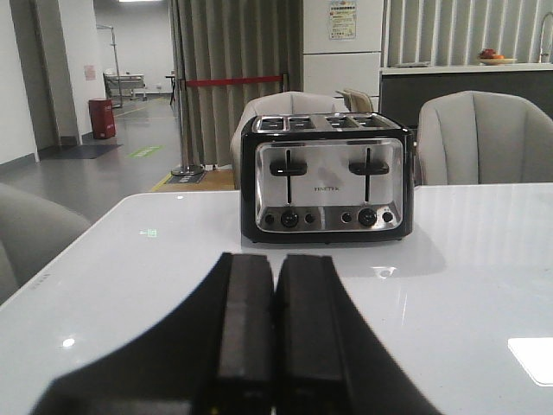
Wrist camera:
Measured from the camera, point column 95, row 367 is 2.5 inches away.
Along the camera's viewing axis, point column 297, row 316 is 3.3 inches out.
The estimated distance from point column 349, row 166 to point column 365, row 245 is 5.1 inches.
